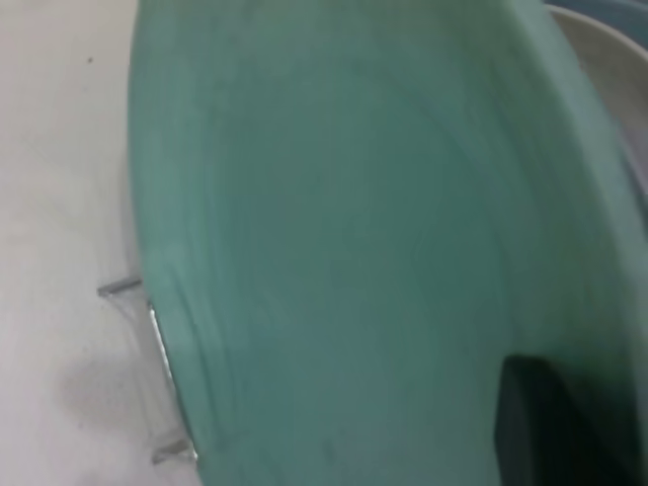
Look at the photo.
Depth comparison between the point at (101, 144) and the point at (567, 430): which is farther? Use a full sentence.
Between the point at (101, 144) and the point at (567, 430), the one lying at greater depth is the point at (101, 144).
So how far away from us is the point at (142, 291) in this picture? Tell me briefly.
The scene depth at the point at (142, 291) is 12.6 in.
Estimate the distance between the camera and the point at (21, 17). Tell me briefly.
The point at (21, 17) is at a depth of 12.5 in.
